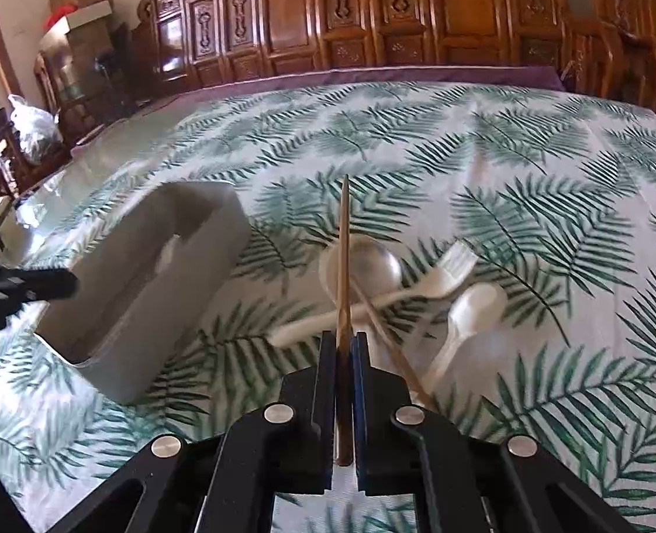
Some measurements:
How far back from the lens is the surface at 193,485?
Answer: around 0.066 metres
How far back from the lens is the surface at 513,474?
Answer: around 0.058 metres
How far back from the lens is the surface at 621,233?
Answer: around 0.240 metres
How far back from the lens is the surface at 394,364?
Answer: around 0.208 metres
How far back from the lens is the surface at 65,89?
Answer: around 1.424 metres
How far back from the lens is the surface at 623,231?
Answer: around 0.241 metres
